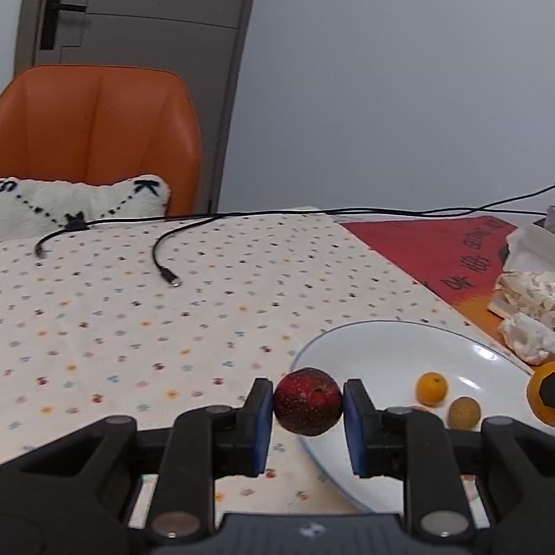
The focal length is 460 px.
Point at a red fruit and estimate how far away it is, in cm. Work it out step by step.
Position in the image: (306, 401)
Edges: (308, 367), (308, 436)
Size in pixels = 436 - 367 = 69 px
Actual size ≈ 2.3 cm
Depth = focal length × actual size / size in pixels = 460 × 2.3 / 69 = 15.3 cm
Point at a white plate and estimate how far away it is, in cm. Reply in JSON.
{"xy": [377, 344], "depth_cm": 35.2}
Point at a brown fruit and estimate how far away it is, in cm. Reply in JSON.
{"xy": [463, 412], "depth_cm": 30.2}
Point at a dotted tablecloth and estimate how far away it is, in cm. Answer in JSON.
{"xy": [37, 314], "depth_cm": 33.2}
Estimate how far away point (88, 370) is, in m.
0.29
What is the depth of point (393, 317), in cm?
45.2
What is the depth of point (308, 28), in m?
1.34
